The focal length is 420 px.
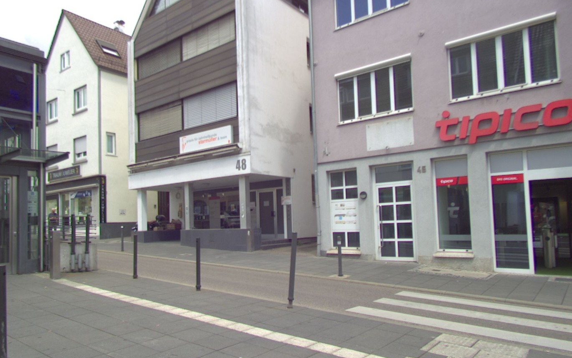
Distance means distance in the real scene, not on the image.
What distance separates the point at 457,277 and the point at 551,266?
3.65 meters

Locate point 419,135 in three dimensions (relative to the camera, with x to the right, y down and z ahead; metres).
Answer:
(3.64, -1.15, 12.06)

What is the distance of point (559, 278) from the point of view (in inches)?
387

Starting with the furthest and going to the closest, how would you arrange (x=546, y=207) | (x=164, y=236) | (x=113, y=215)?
1. (x=113, y=215)
2. (x=164, y=236)
3. (x=546, y=207)

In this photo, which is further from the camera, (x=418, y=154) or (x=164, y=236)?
(x=164, y=236)

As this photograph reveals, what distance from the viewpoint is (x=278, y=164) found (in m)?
17.0

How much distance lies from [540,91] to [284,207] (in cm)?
991

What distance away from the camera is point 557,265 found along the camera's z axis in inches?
468

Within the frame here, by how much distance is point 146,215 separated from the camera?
64.9 feet

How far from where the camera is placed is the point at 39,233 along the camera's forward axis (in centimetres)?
853

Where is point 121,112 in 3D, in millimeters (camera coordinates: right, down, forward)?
(-9462, -3722, 23268)

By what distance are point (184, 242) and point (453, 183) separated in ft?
35.1

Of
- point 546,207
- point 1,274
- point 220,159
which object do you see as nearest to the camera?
point 1,274

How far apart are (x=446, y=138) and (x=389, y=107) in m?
3.49

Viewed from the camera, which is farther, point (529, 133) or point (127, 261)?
point (127, 261)

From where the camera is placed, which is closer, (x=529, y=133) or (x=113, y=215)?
(x=529, y=133)

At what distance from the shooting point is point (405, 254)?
40.1 ft

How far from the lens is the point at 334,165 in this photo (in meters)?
13.5

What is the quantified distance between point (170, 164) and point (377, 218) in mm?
9800

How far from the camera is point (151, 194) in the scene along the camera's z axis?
2445 centimetres

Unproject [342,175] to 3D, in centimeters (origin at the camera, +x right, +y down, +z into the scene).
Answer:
(179, -11, 1365)

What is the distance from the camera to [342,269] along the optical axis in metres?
11.0

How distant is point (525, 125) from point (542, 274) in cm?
344
